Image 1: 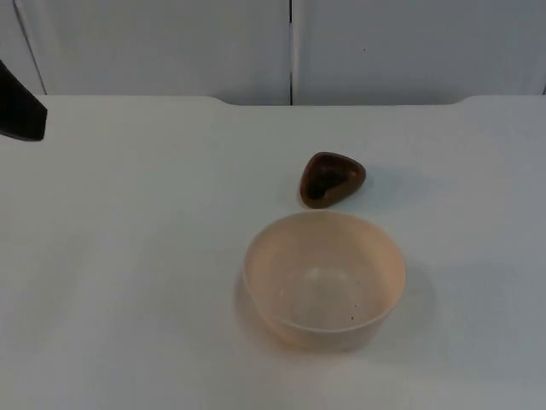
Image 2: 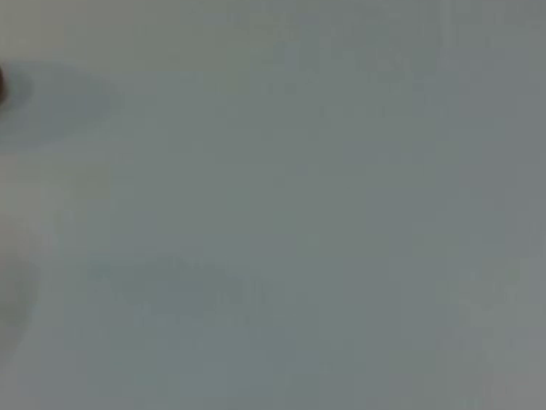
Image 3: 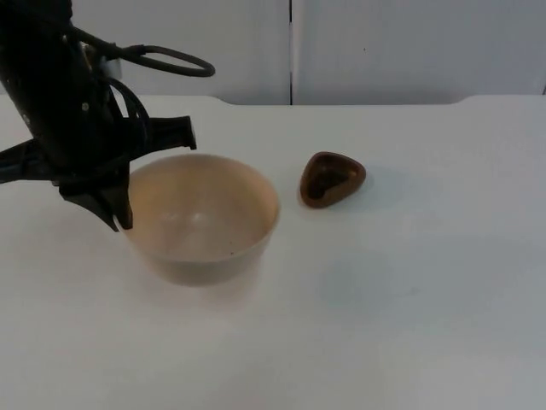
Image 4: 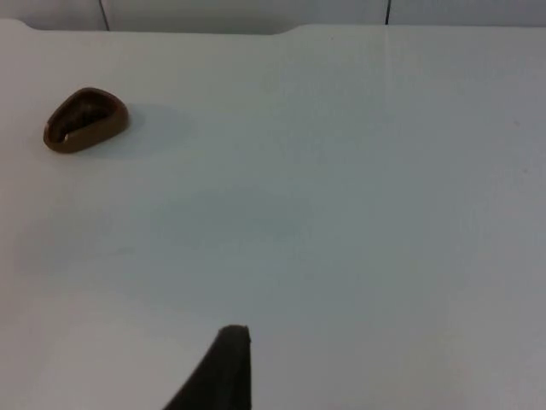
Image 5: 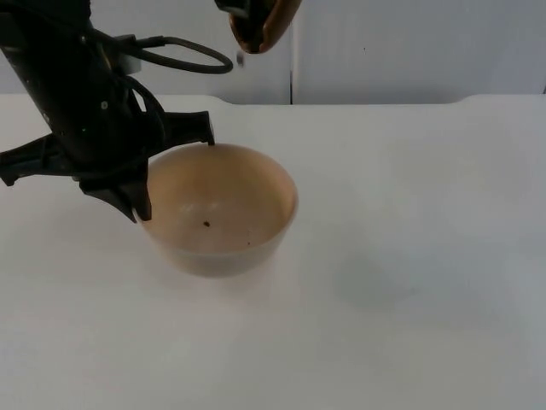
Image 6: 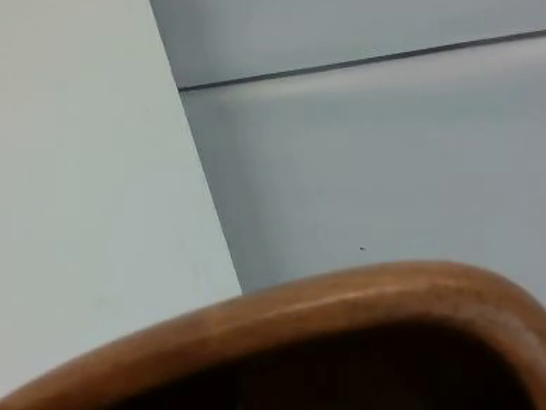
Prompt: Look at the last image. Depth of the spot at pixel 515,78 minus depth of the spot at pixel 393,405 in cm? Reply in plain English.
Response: The difference in camera distance, the spot at pixel 515,78 minus the spot at pixel 393,405, is 28.8 centimetres.

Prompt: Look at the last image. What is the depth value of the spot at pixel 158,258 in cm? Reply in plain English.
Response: Looking through the camera, the spot at pixel 158,258 is about 49.2 centimetres away.

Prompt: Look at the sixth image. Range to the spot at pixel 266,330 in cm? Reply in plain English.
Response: The range from the camera to the spot at pixel 266,330 is 12.3 centimetres.

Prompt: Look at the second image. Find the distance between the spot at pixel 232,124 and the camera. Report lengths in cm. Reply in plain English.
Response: The spot at pixel 232,124 appears at a camera distance of 57.7 centimetres.

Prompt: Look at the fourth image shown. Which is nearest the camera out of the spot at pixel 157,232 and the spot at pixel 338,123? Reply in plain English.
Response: Of the spot at pixel 157,232 and the spot at pixel 338,123, the lower depth value goes to the spot at pixel 157,232.

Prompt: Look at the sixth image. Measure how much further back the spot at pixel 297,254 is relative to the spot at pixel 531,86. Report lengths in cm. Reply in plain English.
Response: Compared with the spot at pixel 531,86, the spot at pixel 297,254 is farther from the lens by 12.3 centimetres.

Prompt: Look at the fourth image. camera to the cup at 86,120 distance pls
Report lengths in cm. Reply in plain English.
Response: The depth of the cup at 86,120 is 57.8 centimetres.

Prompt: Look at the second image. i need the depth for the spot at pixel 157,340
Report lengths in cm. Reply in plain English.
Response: The spot at pixel 157,340 appears at a camera distance of 45.9 centimetres.

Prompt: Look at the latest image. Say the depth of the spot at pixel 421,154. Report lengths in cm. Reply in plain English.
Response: The spot at pixel 421,154 has a depth from the camera of 47.1 centimetres.

